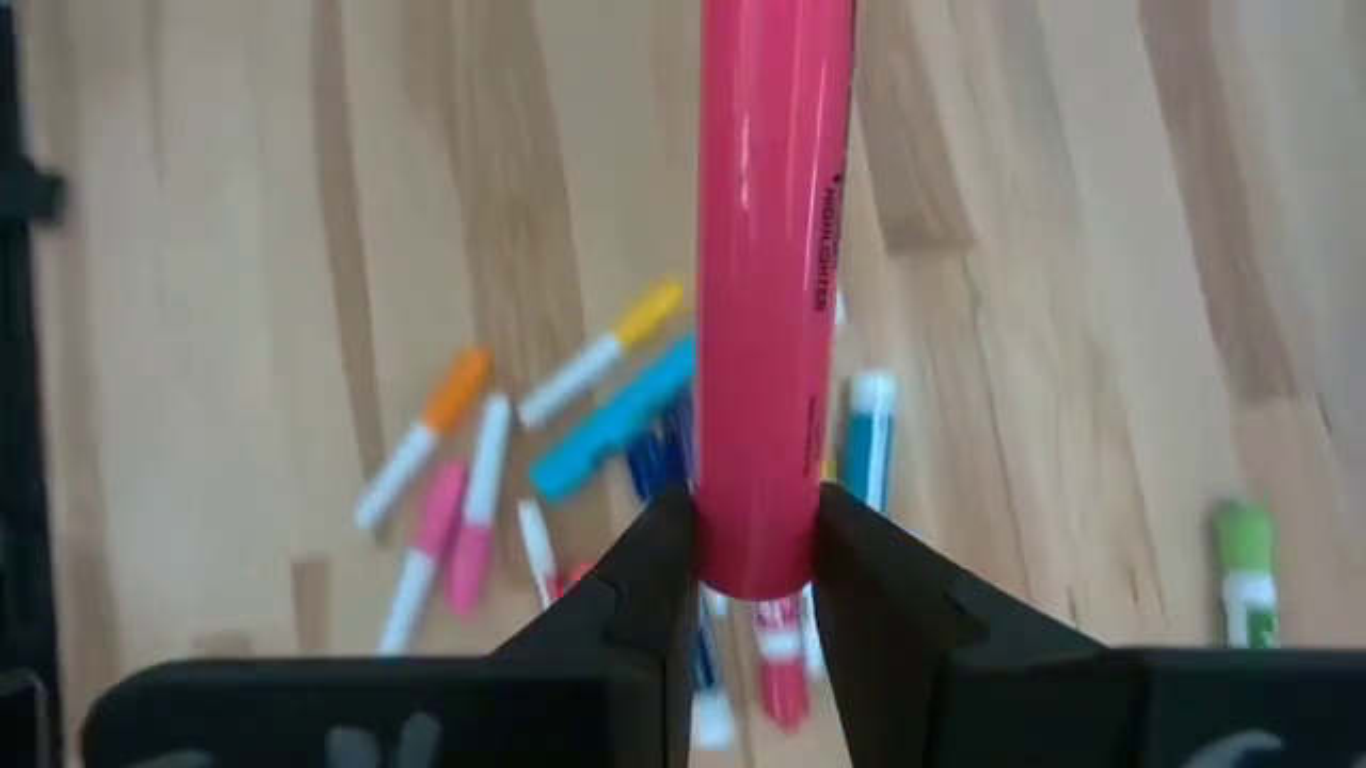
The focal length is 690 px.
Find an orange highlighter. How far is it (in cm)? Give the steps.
Position in the image: (466, 376)
Edges: (362, 528), (487, 350)
Apparent size = sqrt((487 - 362)**2 + (528 - 350)**2) = 218 px
Real size ~ 8.8 cm
Distance from the camera = focal length * real size / apparent size = 690 * 8.8 / 218 = 27.9 cm
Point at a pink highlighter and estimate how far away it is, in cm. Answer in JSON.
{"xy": [775, 41], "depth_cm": 7.5}
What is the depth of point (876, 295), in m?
0.293
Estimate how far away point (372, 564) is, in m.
0.282
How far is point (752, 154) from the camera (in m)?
0.078
